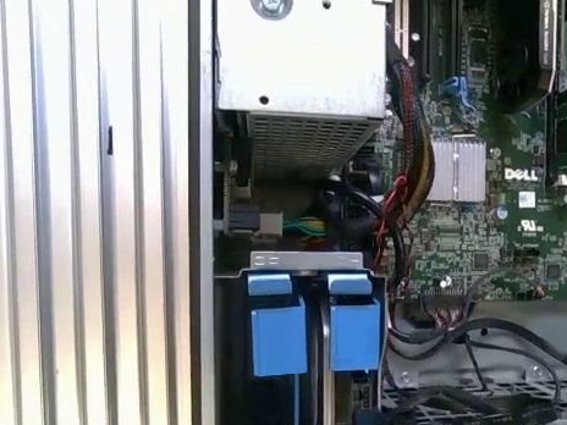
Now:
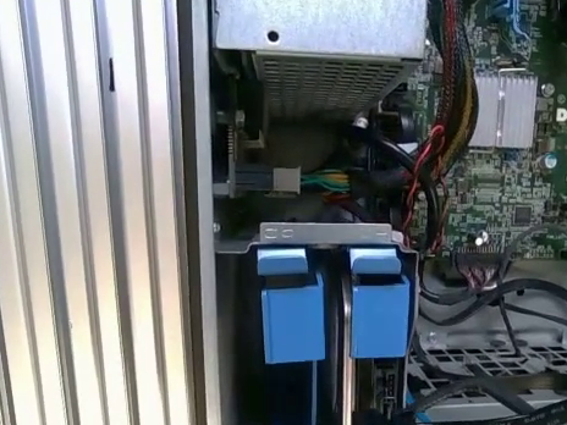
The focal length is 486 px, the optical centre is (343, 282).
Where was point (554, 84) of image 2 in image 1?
[500, 148]
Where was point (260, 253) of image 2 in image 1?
[251, 277]
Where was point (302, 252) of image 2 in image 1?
[287, 276]
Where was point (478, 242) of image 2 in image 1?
[442, 285]
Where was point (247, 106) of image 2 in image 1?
[239, 159]
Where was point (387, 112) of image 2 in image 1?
[358, 171]
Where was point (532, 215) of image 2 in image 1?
[489, 261]
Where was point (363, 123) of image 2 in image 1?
[337, 179]
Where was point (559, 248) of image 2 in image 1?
[515, 290]
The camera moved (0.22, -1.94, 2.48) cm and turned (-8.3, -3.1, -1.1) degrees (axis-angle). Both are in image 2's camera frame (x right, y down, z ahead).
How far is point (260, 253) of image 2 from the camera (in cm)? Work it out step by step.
Same point in image 1: (251, 277)
Lens distortion: small
Without the rotation = (251, 277) rotated by (8.3, 3.1, 1.1) degrees = (278, 205)
Shift in y = 205 − 253 = -48 px
Pixels from centre = 205 − 282 = -77 px
Depth = (focal length × move down − pixels from centre × move ahead) / shift = (486 × (-1.94) − (-77) × 2.48) / (-48) = (-942.84 − (-190.96)) / (-48) = -751.88 / (-48) = 15.7 cm
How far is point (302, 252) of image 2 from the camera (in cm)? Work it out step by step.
Same point in image 1: (287, 276)
Lens distortion: small
Without the rotation = (287, 276) rotated by (8.3, 3.1, 1.1) degrees = (314, 204)
Shift in y = 204 − 252 = -48 px
Pixels from centre = 204 − 282 = -78 px
Depth = (focal length × move down − pixels from centre × move ahead) / shift = (486 × (-1.94) − (-78) × 2.48) / (-48) = (-942.84 − (-193.44)) / (-48) = -749.4 / (-48) = 15.6 cm
